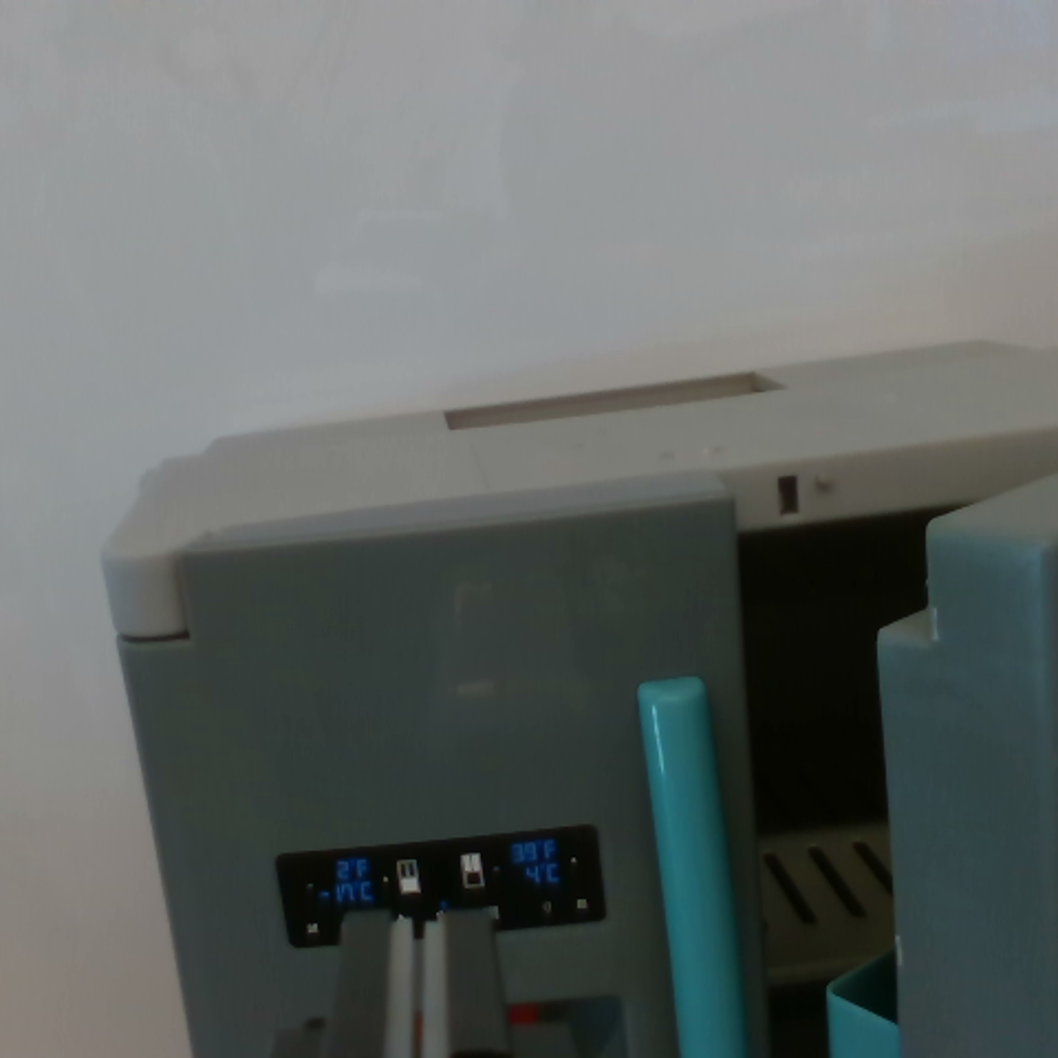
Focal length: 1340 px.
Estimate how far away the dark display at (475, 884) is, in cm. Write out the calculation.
True span ≈ 8.9 cm
Edge pixels: (283, 903), (599, 872)
Apparent span = √((599 − 283)² + (903 − 872)²) = 318 px
Distance from the camera = focal length × true span ÷ apparent span = 1340 × 8.9 ÷ 318 = 37.5 cm
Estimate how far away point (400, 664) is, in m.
0.363
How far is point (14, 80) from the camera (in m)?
0.558
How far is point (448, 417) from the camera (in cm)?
60.0
